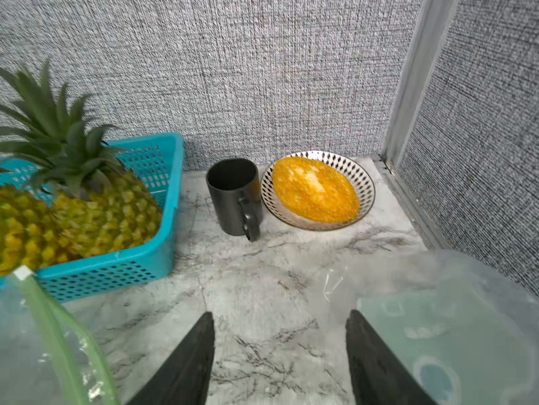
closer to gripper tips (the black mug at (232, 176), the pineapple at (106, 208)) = pineapple
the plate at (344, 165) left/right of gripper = right
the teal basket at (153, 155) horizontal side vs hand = left
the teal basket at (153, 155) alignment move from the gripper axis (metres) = left: 0.250, down: 0.041
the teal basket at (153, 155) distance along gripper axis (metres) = 0.359
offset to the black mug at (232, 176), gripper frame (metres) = left: 0.088, down: 0.058, forward: 0.303
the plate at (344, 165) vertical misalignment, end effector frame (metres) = down: 0.069
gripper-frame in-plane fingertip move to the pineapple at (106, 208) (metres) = left: 0.202, down: 0.039
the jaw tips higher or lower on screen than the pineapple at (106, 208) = lower
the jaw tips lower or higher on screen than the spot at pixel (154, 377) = higher
